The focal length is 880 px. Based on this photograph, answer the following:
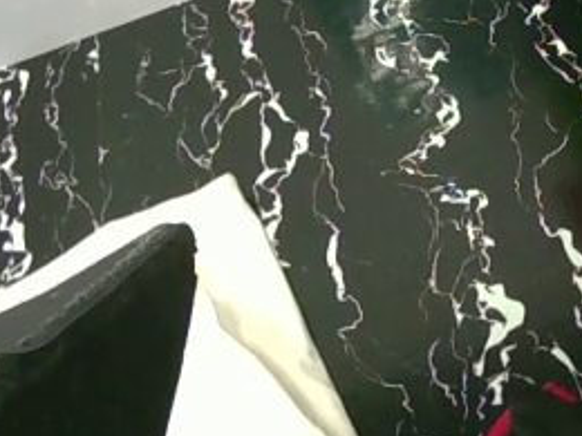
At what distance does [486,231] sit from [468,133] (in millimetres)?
76

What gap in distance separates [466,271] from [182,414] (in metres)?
0.181

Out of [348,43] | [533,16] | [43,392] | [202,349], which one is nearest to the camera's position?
[43,392]

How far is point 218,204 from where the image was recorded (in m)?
0.617

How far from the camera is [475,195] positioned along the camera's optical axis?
55.1 cm

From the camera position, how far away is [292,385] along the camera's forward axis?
51.6 cm

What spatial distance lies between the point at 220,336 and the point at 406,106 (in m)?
0.212

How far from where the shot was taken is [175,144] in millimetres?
664

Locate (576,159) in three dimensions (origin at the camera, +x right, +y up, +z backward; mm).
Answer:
(181, 36, -537)

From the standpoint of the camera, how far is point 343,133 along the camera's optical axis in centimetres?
61.4

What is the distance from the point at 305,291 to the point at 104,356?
45.0cm

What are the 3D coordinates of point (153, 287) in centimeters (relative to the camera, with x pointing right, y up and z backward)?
(-2.0, -1.0, -13.4)

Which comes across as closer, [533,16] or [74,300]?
[74,300]

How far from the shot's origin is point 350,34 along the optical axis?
0.658 metres

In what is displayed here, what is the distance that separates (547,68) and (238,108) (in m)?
0.229

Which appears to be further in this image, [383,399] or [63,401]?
[383,399]

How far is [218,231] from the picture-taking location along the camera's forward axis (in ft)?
1.980

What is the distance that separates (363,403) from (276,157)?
19.2 cm

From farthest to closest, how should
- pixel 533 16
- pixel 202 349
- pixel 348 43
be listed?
1. pixel 348 43
2. pixel 533 16
3. pixel 202 349

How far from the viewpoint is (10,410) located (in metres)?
0.093

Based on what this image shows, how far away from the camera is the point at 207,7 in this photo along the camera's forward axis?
2.385 ft

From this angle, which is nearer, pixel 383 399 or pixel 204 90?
pixel 383 399

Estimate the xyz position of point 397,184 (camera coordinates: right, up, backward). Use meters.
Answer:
(0.071, 0.022, -0.578)
